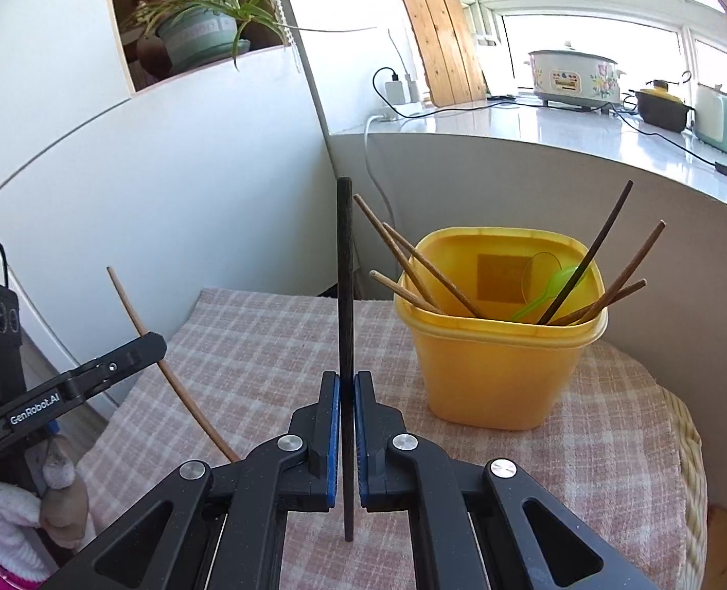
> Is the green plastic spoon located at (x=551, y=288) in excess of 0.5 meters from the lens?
No.
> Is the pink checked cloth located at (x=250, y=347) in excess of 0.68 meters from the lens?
No.
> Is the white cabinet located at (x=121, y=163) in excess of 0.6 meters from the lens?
No.
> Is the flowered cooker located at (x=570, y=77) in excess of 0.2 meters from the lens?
Yes.
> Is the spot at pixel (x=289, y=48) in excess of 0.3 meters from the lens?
Yes.
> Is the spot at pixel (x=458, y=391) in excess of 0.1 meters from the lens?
Yes.
